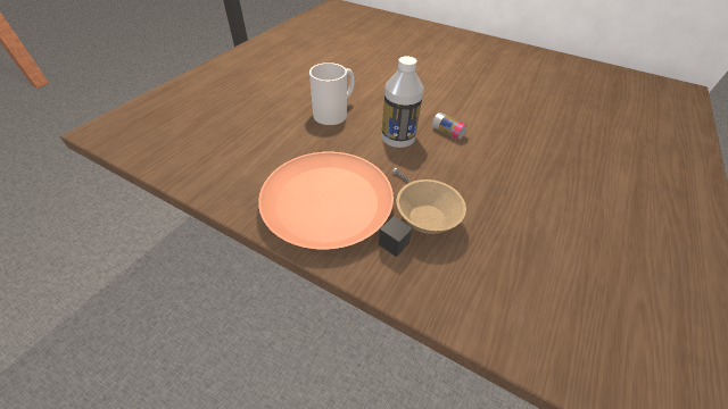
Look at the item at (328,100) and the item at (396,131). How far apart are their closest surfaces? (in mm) 86 mm
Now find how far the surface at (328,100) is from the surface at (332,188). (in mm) 195 mm
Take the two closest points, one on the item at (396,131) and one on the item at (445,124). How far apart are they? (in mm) 40 mm
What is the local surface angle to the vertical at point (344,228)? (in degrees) 90°
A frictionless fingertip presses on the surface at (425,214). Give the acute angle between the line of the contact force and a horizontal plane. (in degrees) 90°
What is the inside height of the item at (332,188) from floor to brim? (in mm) 17 mm
